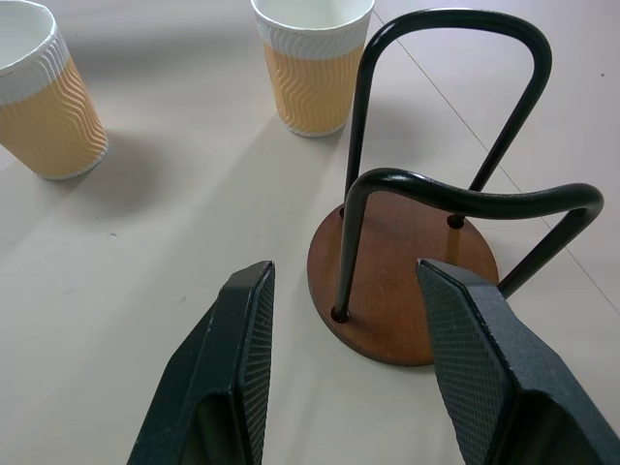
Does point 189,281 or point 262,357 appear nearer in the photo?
point 262,357

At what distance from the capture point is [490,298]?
0.242 ft

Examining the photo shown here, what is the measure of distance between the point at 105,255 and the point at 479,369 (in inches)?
8.68

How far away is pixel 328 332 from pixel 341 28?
0.552ft

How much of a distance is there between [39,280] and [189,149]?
0.411 feet

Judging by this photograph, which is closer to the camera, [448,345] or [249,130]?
[448,345]

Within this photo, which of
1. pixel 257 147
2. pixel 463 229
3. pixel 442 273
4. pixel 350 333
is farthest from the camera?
pixel 257 147

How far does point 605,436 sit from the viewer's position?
54 millimetres

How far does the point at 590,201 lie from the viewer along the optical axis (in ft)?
0.320

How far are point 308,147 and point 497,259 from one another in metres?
0.145

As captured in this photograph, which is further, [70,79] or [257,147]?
[257,147]

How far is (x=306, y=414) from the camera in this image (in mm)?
180

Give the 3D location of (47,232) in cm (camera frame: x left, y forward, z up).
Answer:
(16.1, 23.7, -0.1)

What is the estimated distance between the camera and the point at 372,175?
0.346 ft

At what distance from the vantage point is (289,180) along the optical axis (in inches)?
10.27

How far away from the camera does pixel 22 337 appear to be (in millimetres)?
200

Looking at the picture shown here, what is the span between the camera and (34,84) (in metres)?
0.208

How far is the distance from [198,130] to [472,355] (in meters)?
0.261

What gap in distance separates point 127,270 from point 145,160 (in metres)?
0.087

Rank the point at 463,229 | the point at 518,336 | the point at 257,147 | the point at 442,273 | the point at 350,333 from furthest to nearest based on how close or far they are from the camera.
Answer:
the point at 257,147 → the point at 463,229 → the point at 350,333 → the point at 442,273 → the point at 518,336

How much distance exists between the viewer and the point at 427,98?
0.306m

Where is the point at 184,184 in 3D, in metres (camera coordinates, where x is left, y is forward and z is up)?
(0.081, 0.258, 0.032)

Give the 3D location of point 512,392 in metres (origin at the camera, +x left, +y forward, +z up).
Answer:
(-0.032, 0.058, -0.025)
